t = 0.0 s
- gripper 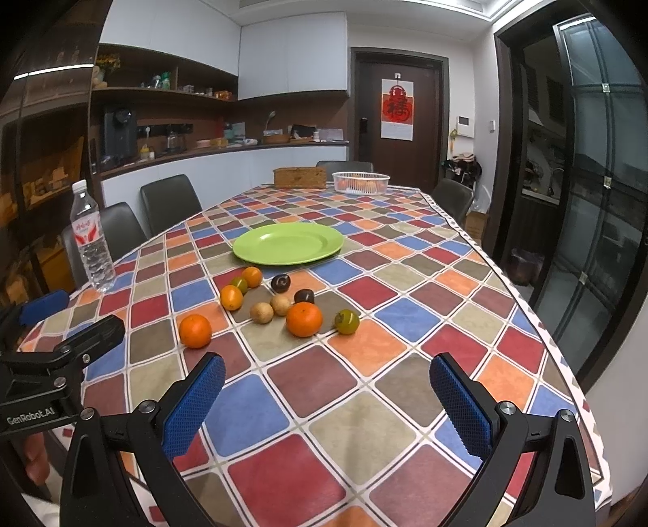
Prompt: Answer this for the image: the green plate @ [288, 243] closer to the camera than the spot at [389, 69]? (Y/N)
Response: Y.

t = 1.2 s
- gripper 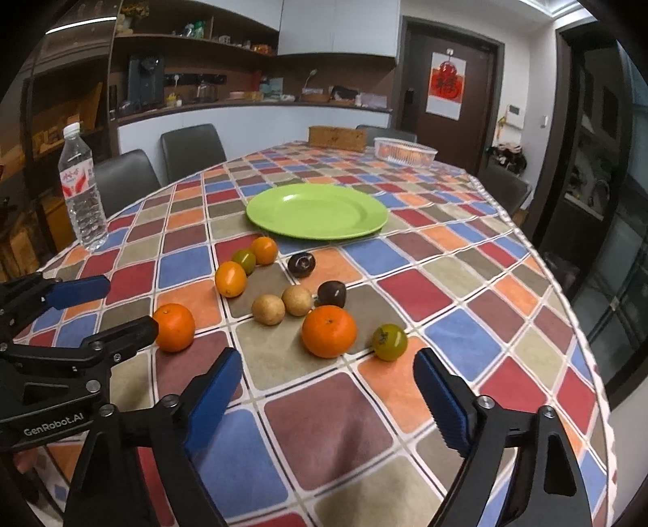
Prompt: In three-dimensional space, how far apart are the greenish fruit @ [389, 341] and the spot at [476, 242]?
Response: 31.1 cm.

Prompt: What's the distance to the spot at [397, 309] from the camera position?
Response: 23.8 cm.

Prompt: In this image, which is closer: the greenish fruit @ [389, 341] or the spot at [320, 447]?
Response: The spot at [320, 447].

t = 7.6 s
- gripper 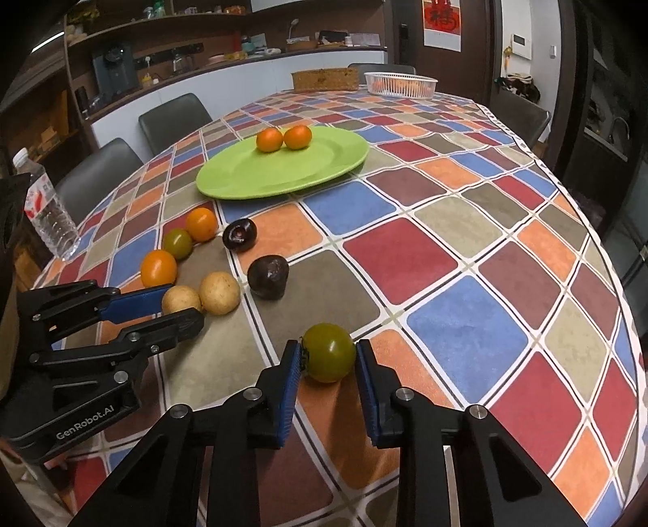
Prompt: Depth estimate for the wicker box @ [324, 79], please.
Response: 73.2 cm.

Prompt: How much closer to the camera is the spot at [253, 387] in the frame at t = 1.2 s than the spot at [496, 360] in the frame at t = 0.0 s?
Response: 7.2 cm.

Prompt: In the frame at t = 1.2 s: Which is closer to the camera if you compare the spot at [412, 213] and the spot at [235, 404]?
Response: The spot at [235, 404].

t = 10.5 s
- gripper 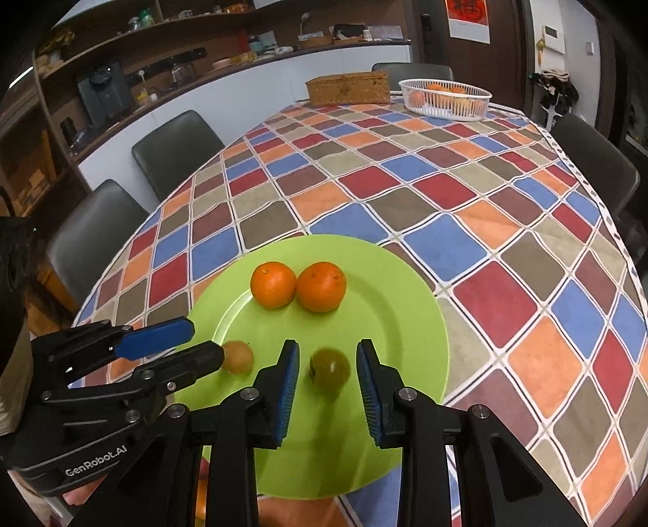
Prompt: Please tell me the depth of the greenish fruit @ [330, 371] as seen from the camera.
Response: 14.5 cm.

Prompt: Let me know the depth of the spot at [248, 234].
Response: 29.8 cm.

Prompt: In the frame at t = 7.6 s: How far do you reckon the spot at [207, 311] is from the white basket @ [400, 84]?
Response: 85.5 cm.

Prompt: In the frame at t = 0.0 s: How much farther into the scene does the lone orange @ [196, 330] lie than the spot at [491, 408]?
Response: 18.0 cm.

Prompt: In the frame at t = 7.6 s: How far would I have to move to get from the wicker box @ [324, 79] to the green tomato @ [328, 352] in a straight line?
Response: 101.1 cm.

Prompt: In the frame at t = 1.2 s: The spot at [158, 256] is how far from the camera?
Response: 28.0 cm.

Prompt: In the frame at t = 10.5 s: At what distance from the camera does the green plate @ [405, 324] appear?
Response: 17.5 cm.

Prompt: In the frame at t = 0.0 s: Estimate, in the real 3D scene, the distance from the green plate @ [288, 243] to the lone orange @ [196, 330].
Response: 30.1 cm.

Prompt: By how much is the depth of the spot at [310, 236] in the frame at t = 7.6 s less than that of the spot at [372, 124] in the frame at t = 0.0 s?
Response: 197.3 cm.

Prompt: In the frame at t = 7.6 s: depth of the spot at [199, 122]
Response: 93.2 cm.

